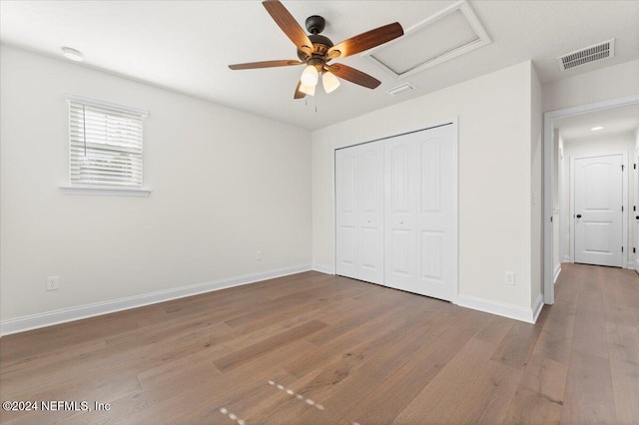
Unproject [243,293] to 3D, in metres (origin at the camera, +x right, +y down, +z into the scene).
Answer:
(-1.02, 1.09, 3.54)

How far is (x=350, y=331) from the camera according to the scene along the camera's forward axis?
94.7 inches

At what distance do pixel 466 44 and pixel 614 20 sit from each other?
993 millimetres

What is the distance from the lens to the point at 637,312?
2.80 metres

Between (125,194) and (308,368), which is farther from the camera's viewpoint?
(125,194)

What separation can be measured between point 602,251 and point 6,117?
903 centimetres

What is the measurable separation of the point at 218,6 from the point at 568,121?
198 inches

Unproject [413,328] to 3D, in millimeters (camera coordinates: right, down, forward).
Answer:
(877, 1081, 2467)

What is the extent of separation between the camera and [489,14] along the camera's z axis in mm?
1996

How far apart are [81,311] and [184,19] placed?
2.94 meters

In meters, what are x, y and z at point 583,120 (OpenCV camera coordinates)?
(4.07, -1.42, 4.09)

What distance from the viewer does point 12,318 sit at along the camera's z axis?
239 centimetres

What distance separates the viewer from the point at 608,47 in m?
2.34

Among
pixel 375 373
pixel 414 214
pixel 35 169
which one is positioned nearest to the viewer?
pixel 375 373

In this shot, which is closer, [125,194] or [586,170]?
[125,194]

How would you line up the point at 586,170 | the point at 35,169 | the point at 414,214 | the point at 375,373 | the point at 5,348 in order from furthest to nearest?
the point at 586,170, the point at 414,214, the point at 35,169, the point at 5,348, the point at 375,373

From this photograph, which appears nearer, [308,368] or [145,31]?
[308,368]

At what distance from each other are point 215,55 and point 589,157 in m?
7.16

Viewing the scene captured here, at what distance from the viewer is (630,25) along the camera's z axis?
6.76 ft

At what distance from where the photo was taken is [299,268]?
4.74m

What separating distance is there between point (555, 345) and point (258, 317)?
8.52ft

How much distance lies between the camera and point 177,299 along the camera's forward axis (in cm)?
329

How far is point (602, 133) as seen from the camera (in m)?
4.93
